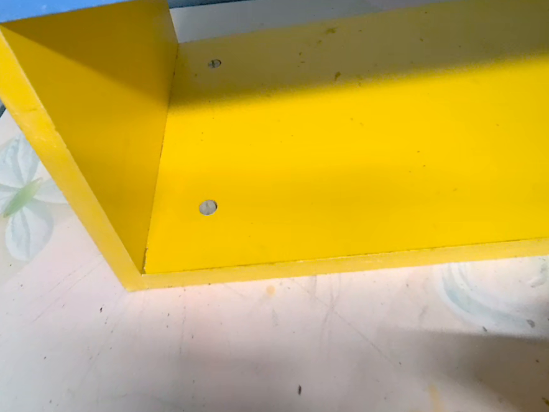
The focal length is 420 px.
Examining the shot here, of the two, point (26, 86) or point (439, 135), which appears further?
point (439, 135)

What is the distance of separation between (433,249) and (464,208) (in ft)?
0.088

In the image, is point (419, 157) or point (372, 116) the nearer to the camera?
point (419, 157)

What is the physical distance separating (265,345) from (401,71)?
18.3 cm

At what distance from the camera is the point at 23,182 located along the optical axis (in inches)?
10.42

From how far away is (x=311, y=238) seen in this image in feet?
0.672

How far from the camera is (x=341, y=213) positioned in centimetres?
21.2

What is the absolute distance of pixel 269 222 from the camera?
21.2 cm

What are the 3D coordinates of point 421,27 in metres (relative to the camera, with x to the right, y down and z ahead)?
(0.101, -0.116, 0.299)

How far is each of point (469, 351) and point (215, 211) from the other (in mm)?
128

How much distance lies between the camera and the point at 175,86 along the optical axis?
288 mm

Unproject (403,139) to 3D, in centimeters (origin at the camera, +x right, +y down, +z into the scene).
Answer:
(7.0, -3.4, 23.7)

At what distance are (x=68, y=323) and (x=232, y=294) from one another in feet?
0.271

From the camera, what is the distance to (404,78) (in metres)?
0.268

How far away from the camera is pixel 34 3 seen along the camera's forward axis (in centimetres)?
10.2

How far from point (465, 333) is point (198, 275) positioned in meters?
0.118

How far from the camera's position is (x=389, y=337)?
183mm

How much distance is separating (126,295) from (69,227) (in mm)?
64

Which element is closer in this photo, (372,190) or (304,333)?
(304,333)

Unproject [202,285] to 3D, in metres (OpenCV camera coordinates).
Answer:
(-0.037, 0.037, 0.205)

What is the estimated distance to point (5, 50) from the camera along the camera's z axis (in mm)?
110

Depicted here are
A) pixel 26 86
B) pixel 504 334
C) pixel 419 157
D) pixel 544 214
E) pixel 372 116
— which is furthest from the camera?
pixel 372 116

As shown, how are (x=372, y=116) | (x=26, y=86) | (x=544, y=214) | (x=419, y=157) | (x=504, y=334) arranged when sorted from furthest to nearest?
(x=372, y=116) > (x=419, y=157) > (x=544, y=214) > (x=504, y=334) > (x=26, y=86)
